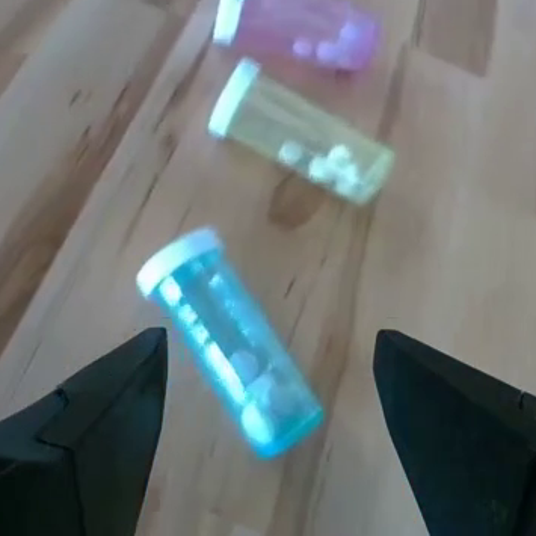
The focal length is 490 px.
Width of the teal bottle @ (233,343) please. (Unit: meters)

Close to 0.025 m.

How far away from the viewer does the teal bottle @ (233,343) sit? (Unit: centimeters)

14.0 cm from the camera.

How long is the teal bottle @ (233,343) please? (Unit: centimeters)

Looks like 6.5 cm.

